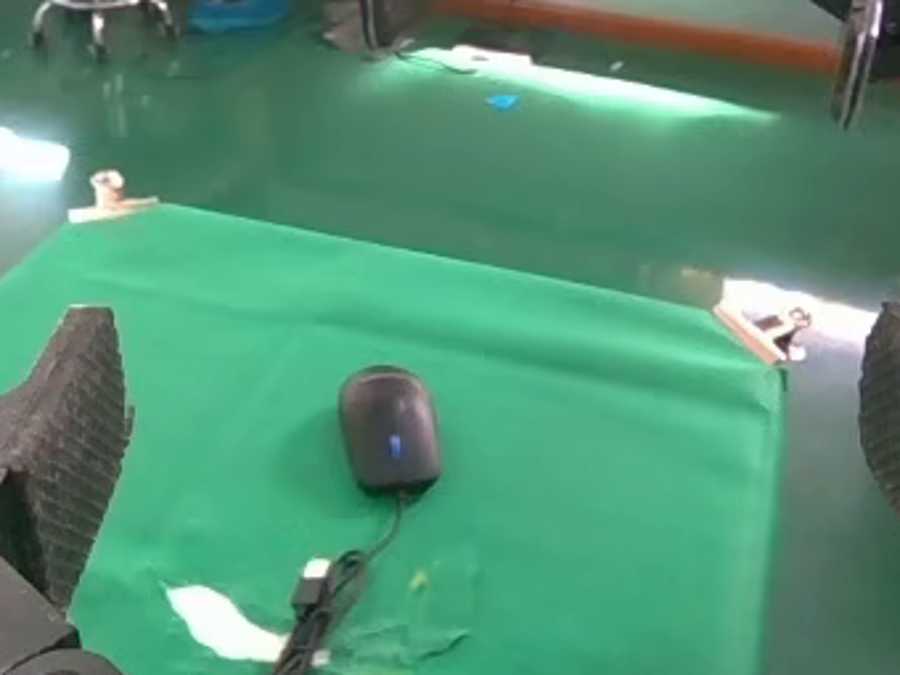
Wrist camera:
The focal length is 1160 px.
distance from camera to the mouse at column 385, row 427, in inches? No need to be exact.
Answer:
Roughly 30 inches from the viewpoint.
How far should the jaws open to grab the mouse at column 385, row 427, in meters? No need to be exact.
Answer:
It measures about 0.06 meters.
